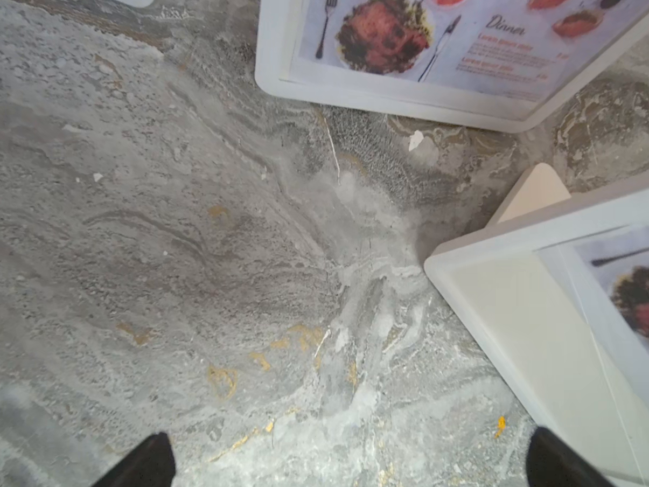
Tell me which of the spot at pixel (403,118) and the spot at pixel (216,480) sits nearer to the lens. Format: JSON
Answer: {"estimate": "spot at pixel (216,480)"}
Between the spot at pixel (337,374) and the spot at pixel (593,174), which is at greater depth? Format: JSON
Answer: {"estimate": "spot at pixel (593,174)"}
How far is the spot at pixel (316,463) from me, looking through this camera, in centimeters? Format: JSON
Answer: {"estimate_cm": 18.1}
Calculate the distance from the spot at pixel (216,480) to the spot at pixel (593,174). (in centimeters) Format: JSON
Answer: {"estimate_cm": 28.1}
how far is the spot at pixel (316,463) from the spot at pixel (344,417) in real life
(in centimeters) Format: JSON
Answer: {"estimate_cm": 2.4}
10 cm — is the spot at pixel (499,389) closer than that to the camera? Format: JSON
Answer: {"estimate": false}
